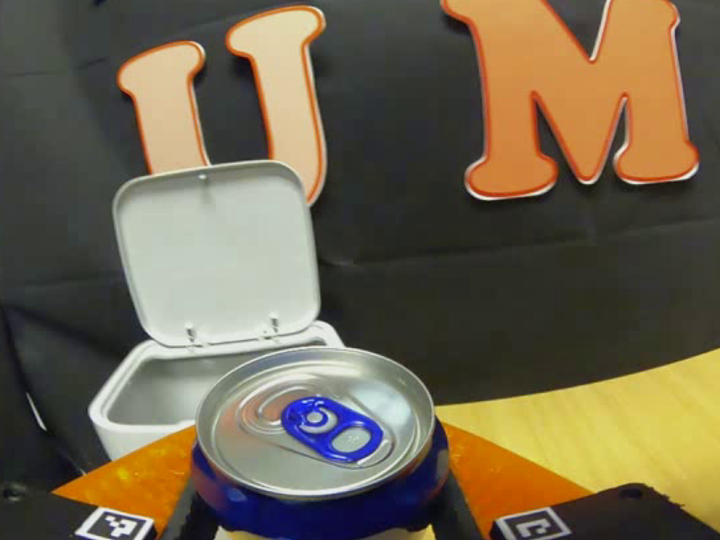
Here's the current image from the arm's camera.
the pop can near (316,466) observed depth: 8.7 cm
measured depth of the white bin near (163,400): 42.8 cm
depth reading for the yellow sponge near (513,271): yellow sponge not found
depth at pixel (151,110): 54.6 cm
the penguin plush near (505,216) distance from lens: not in the image
